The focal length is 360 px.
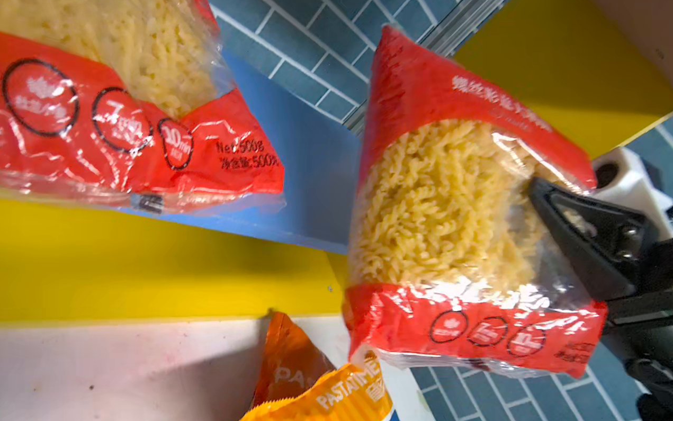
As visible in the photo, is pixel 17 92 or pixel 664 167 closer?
pixel 17 92

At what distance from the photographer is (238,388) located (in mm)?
311

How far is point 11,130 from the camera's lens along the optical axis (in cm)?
10.7

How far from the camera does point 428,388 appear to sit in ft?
2.111

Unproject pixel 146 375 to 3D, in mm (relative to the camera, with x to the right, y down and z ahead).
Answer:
(-154, 124, 251)

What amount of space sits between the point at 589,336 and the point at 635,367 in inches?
1.77

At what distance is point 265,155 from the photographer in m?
0.194

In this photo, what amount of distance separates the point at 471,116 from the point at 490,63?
290 millimetres

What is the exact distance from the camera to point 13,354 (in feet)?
0.636

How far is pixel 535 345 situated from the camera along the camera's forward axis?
210 millimetres

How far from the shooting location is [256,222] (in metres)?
0.238

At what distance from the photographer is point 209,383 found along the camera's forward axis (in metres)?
0.291

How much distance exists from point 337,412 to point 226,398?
0.106m

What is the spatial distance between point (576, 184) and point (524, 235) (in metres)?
0.050

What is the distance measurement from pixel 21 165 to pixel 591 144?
1.529 feet

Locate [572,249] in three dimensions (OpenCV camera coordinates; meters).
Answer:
(0.130, 0.024, 0.222)

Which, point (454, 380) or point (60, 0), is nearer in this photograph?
point (60, 0)

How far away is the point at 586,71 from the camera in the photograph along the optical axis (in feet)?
1.412

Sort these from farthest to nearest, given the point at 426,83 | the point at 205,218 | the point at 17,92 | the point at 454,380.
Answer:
the point at 454,380 > the point at 426,83 > the point at 205,218 > the point at 17,92

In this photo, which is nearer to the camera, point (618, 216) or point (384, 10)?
point (618, 216)

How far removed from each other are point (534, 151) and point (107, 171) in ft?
0.757

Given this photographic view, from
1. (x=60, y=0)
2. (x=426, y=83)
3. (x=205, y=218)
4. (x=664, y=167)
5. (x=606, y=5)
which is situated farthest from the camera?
(x=664, y=167)

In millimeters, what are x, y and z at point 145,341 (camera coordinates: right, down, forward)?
(-162, 103, 268)
